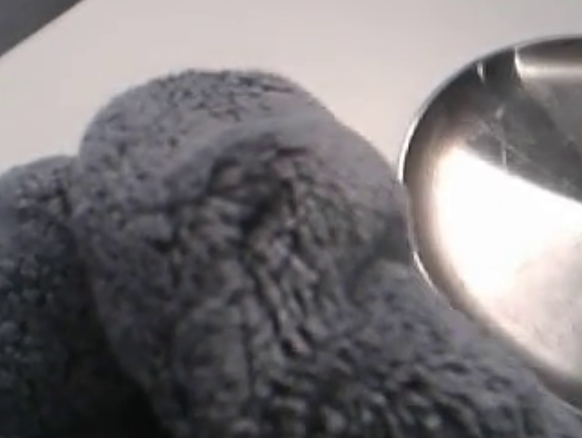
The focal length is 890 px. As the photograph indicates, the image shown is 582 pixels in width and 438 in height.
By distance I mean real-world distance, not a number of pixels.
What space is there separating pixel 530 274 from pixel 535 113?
11.8cm

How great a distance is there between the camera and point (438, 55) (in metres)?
0.577

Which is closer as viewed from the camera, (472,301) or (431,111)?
(472,301)

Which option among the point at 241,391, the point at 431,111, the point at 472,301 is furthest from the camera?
the point at 431,111

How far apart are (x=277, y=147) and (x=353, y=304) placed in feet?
0.060

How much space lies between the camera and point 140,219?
87 mm

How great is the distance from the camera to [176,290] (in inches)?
3.28

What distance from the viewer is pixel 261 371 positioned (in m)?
0.080

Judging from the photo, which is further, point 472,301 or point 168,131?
point 472,301

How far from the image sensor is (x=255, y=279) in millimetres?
84

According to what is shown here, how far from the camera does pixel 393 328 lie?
3.44 inches

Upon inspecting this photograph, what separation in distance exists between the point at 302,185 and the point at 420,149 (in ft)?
1.409

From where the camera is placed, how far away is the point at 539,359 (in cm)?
43.8

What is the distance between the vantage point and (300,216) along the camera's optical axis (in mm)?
89

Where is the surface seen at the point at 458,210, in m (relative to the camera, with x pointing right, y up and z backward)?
(0.091, 0.005, -0.493)

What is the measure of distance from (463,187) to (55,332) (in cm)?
42.8

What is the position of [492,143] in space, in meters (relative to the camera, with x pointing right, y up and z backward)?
(0.117, 0.044, -0.523)

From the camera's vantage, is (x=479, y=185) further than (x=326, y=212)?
Yes

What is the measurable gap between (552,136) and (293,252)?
1.543ft

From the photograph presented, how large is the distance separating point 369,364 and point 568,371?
0.375 metres

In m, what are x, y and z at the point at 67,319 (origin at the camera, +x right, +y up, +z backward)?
(-0.024, -0.011, -0.094)

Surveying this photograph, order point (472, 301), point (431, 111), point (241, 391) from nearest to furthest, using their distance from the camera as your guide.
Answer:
point (241, 391), point (472, 301), point (431, 111)

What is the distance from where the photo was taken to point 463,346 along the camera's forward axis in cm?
8.8
